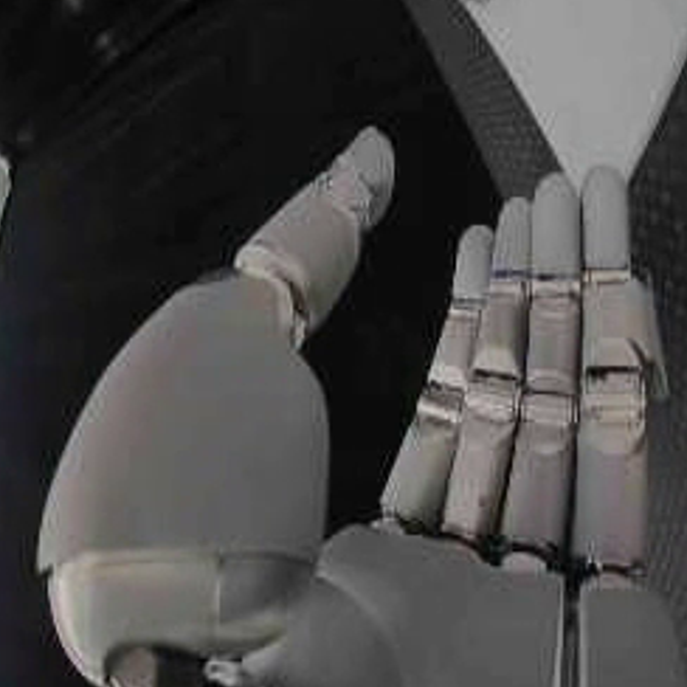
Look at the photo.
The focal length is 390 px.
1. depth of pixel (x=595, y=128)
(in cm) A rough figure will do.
15 centimeters.
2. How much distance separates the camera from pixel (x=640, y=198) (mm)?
133 millimeters.
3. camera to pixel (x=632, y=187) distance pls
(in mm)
137 millimeters.
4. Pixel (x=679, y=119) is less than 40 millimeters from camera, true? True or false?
False.
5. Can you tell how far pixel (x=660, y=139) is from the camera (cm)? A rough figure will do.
11 centimeters.
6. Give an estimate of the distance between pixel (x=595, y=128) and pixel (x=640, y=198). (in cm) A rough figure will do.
4 centimeters.
